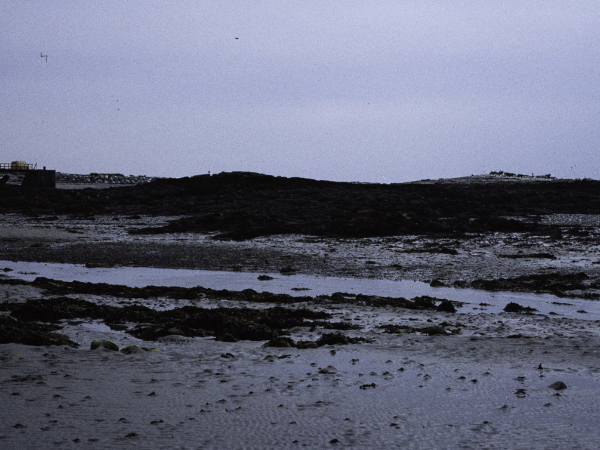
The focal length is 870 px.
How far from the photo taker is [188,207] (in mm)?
40606

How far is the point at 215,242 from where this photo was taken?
27.9 meters

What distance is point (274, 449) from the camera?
6802 millimetres

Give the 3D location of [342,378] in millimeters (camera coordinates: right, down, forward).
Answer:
(452, 1624, 9317)

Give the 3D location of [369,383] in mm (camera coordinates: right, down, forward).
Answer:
(719, 1635, 9094)

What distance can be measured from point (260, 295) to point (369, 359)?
5.69m

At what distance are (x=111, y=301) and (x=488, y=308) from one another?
648 centimetres

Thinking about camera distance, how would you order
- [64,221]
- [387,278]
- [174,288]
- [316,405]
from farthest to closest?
[64,221], [387,278], [174,288], [316,405]

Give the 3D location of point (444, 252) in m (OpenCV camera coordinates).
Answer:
(4.07, 0.76, 24.46)

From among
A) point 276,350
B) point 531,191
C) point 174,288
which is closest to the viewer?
point 276,350

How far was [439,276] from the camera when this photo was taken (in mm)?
19958

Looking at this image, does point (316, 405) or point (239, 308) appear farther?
point (239, 308)

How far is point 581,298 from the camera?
655 inches

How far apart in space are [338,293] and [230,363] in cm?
645

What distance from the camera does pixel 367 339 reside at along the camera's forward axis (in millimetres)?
11706

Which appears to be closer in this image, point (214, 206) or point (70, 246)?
point (70, 246)

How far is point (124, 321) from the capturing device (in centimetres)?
1287

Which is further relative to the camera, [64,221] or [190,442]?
[64,221]

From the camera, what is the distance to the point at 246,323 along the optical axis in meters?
12.2

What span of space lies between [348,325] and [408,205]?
27192mm

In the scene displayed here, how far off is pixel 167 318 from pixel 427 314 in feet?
13.7

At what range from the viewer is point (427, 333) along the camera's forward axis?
1223 centimetres

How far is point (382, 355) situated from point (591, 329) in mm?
3963
